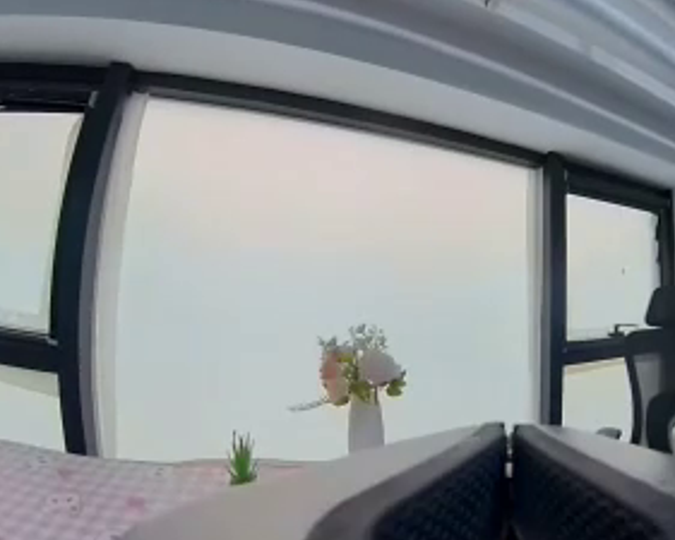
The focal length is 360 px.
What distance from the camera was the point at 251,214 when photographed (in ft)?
4.189

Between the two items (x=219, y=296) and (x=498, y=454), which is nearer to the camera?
(x=498, y=454)

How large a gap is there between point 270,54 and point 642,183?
1789 millimetres

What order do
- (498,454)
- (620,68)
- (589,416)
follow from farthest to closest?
1. (589,416)
2. (620,68)
3. (498,454)

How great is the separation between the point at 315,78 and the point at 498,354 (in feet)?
3.936

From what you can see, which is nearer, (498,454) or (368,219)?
(498,454)

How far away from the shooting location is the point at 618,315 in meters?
1.380

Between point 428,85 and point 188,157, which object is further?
point 188,157

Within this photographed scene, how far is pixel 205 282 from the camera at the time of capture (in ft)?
4.127

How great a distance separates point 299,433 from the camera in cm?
125.0

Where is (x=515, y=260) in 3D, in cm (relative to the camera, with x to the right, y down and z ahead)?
(70.9, -3.5, 136.3)

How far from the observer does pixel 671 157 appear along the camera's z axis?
3.650ft

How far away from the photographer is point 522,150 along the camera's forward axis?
132.7cm

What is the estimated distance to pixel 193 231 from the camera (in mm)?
1260

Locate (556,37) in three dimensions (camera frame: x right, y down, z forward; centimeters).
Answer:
(64.9, -79.6, 91.1)

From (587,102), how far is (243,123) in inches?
50.09

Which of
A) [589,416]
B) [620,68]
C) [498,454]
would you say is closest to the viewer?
[498,454]

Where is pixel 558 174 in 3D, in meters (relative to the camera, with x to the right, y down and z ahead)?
(0.905, -0.420, 1.306)

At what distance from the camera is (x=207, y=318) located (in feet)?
4.107

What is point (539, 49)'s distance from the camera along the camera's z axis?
999 millimetres

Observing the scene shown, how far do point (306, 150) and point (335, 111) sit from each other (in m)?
0.166

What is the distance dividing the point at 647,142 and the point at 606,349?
0.998 m

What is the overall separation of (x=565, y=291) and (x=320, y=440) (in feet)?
3.618
